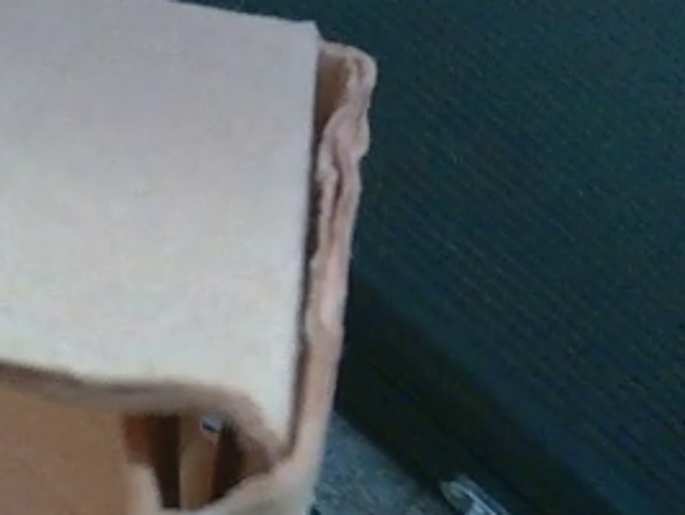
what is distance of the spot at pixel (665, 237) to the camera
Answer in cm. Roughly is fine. I'd estimate 30 centimetres.
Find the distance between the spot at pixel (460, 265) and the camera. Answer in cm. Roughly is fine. 27 centimetres.
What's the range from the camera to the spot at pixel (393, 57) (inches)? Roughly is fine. It's roughly 12 inches from the lens.
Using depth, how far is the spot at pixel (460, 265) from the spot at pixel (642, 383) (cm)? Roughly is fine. The distance is about 6 centimetres.
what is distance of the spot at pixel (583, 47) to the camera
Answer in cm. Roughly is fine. Around 32 centimetres.
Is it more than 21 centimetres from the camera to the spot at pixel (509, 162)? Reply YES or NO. YES
